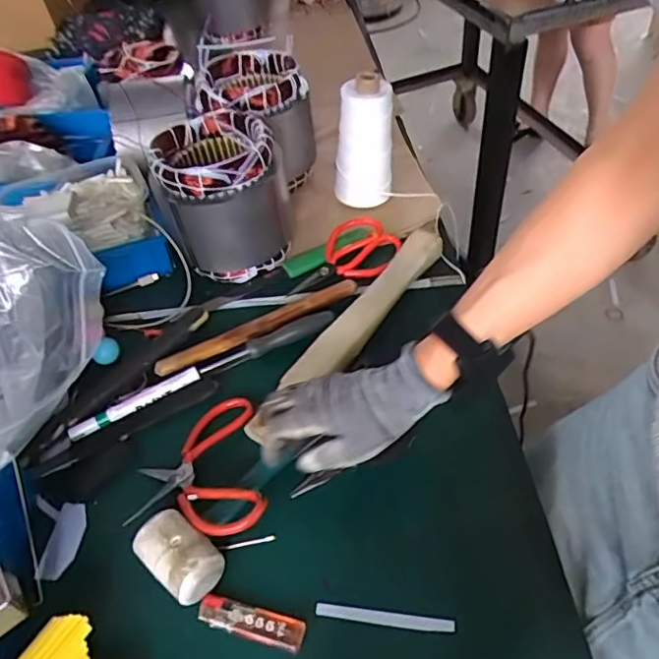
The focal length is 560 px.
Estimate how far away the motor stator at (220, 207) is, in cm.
68.0
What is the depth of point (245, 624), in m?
0.440
